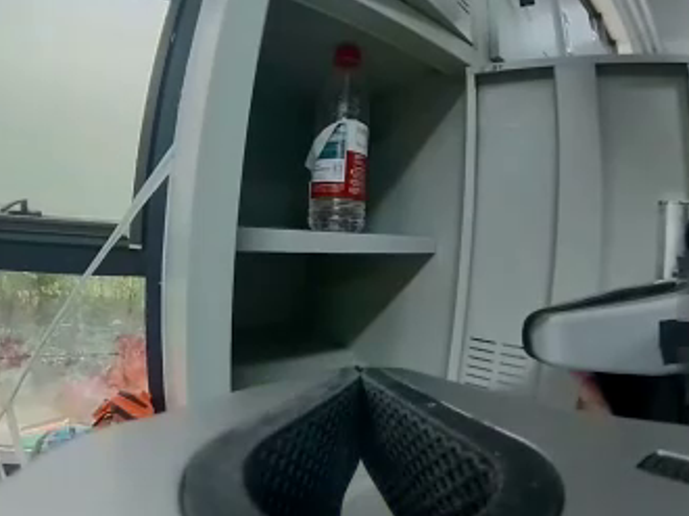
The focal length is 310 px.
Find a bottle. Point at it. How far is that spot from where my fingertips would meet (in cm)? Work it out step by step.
Where the fingertips would meet: pixel (375, 367), depth ≈ 11.0 cm
Bottle: pixel (337, 209), depth ≈ 33.4 cm
Forward = object depth − fingertip depth = 33.4 − 11.0 = 22.4 cm
Right of the fingertips ≈ -2.6 cm
Down from the fingertips ≈ -6.7 cm
Distance = √(forward² + right² + down²) = √(22.4² + (-2.6)² + (-6.7)²) = 23.5 cm
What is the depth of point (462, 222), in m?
0.34
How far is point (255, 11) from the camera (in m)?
0.20
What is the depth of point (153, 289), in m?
0.71
